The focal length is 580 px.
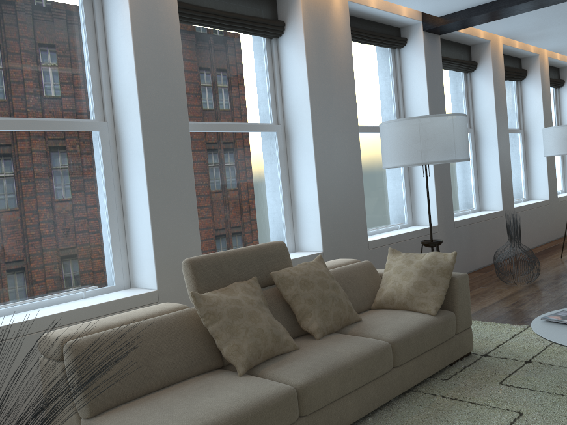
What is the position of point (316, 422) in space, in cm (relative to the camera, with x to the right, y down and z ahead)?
(16, 100, 276)

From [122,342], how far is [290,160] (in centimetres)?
291

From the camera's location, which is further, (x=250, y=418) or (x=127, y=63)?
(x=127, y=63)

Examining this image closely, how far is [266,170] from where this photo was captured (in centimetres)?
512

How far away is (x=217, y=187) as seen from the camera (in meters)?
4.70

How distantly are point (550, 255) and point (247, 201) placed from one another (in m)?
5.04

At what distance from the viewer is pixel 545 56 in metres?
9.37

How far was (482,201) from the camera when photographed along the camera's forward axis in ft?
26.8

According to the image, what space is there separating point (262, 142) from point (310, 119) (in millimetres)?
466

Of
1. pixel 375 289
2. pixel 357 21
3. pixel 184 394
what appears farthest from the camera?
pixel 357 21

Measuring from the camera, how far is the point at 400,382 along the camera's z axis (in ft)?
10.8

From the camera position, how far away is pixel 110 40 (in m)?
3.96

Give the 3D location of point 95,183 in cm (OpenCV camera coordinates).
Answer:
(-128, -19, 392)

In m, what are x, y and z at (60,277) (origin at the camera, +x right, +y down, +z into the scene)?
(-1.43, 0.42, 3.73)

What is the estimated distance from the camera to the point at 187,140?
161 inches

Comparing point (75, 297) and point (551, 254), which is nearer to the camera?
point (75, 297)

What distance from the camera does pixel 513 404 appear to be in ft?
10.2

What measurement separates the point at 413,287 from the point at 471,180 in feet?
15.3

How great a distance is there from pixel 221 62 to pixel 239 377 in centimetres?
290

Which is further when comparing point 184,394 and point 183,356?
point 183,356

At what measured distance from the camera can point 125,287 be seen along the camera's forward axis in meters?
4.06

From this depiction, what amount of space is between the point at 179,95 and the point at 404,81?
3.53 meters

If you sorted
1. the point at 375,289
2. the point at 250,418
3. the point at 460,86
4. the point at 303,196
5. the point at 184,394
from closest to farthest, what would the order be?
the point at 250,418
the point at 184,394
the point at 375,289
the point at 303,196
the point at 460,86
